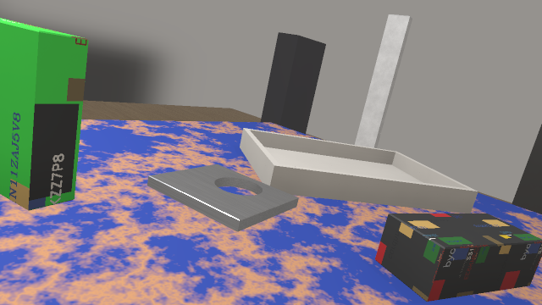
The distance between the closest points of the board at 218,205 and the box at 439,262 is 8.1 centimetres.
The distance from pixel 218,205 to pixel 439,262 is 14.6 centimetres.
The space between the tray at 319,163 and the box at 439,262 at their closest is 9.0 centimetres.
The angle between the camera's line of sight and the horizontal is 13 degrees.
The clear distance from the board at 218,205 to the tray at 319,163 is 0.5 centimetres.
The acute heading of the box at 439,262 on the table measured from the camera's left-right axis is 26 degrees.
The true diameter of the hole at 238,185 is 4.1 centimetres.
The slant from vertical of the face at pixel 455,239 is 90 degrees.
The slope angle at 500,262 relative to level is 90 degrees.
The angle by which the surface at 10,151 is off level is 90 degrees.
